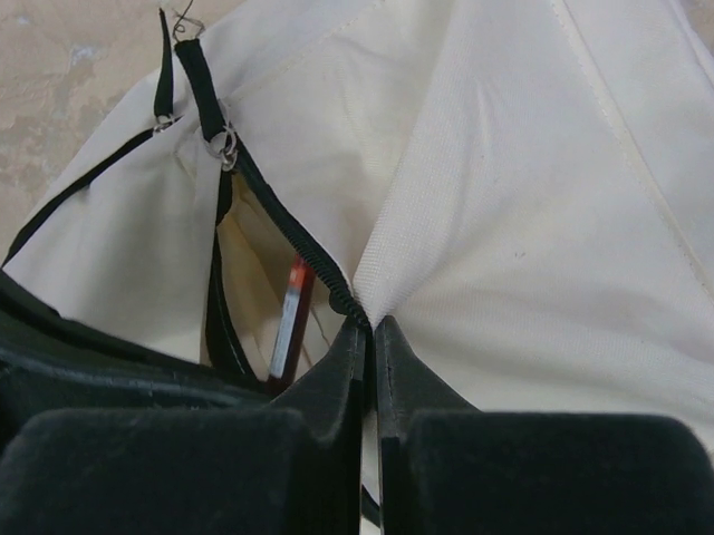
[INFO] sensor-to-point at (35, 182) distance: 33.4cm
[INFO] distance from camera to the point at (282, 40): 25.9cm
[INFO] the point at (282, 40) / the point at (286, 407) distance: 23.1cm
